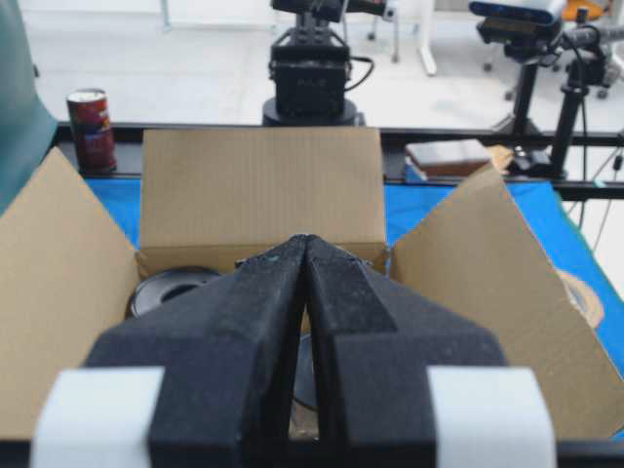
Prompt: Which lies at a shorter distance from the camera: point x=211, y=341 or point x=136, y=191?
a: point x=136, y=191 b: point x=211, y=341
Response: b: point x=211, y=341

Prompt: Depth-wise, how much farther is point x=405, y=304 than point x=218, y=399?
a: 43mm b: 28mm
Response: b: 28mm

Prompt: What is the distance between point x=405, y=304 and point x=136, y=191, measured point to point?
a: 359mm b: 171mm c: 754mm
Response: c: 754mm

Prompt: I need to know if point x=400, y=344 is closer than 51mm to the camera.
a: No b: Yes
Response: a: No

